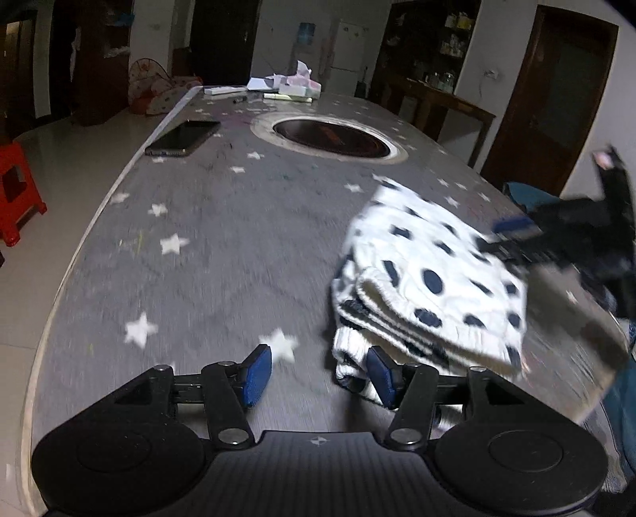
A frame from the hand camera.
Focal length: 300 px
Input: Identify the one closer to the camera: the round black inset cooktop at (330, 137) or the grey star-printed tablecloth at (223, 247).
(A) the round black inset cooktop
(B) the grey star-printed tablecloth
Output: B
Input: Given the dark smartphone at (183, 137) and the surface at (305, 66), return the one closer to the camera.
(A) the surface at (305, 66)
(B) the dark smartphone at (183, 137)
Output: B
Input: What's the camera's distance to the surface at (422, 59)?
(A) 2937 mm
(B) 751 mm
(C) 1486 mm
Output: A
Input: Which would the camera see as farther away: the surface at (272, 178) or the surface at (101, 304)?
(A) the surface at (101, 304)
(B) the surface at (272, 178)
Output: B
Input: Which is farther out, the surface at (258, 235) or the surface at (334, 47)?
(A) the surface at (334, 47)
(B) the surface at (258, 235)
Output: A
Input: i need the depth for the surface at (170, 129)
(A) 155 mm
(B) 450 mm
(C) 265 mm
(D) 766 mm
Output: B
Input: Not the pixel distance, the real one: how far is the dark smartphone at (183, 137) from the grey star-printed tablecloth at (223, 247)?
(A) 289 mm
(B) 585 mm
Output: A
